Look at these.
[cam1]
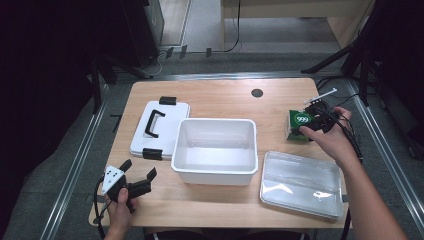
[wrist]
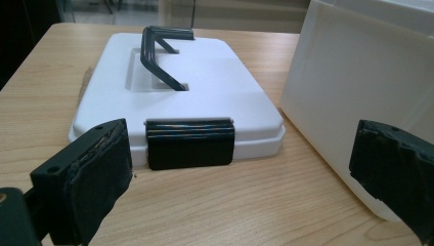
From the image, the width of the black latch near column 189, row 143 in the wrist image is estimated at 4 cm.
